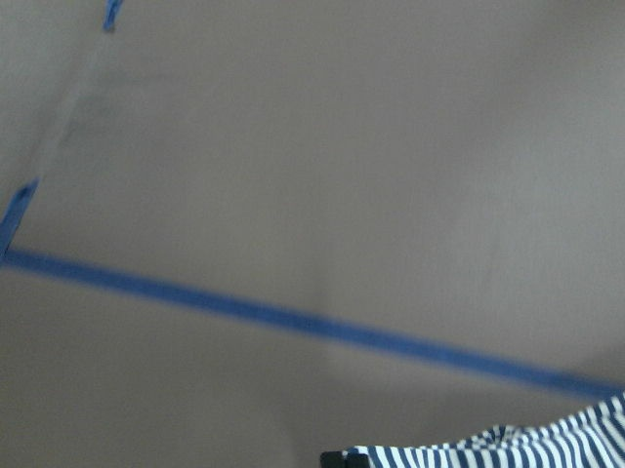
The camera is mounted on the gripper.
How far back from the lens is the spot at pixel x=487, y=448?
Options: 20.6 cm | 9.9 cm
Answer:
20.6 cm
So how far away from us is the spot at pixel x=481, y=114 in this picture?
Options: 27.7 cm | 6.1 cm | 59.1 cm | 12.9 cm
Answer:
27.7 cm
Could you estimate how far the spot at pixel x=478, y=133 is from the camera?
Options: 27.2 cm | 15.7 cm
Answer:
27.2 cm
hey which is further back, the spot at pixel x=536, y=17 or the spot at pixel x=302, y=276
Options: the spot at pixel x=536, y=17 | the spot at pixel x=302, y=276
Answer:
the spot at pixel x=536, y=17
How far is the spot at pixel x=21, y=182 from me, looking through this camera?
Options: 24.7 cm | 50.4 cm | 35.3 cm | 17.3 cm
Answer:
24.7 cm
